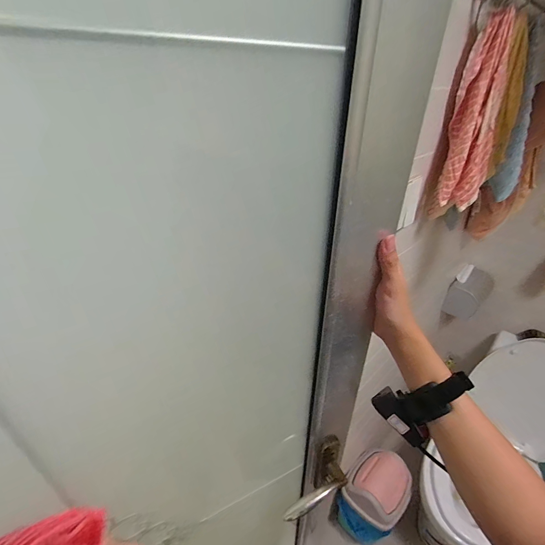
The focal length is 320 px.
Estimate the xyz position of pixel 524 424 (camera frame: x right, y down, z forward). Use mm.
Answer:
(1024, 615, 1182)

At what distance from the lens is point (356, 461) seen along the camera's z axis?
1.105m

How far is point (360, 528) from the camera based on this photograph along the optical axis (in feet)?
3.512

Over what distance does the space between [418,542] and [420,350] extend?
4.138 feet

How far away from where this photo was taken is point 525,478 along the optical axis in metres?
0.284

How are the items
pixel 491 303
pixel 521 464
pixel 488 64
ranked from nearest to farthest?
pixel 521 464 → pixel 488 64 → pixel 491 303

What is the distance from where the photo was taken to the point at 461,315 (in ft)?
4.118

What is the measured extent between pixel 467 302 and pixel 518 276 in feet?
0.695

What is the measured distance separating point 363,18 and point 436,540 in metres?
1.547

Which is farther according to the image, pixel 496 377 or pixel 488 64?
pixel 496 377

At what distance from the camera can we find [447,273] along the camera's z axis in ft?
4.211

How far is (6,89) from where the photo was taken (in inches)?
8.64

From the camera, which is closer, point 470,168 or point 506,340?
point 470,168

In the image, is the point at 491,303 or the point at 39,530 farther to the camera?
the point at 491,303

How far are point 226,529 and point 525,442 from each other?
1250mm

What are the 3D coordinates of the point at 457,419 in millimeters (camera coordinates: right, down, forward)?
(198, 158, 318)

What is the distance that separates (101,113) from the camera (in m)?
0.260

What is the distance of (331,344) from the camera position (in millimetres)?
378

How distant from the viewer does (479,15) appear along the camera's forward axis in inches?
20.61

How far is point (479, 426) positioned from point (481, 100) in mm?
515

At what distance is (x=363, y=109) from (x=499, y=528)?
0.394m

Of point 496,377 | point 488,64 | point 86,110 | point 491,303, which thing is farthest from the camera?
point 491,303

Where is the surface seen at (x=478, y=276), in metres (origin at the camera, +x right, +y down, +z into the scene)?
(0.897, 0.022, 1.335)
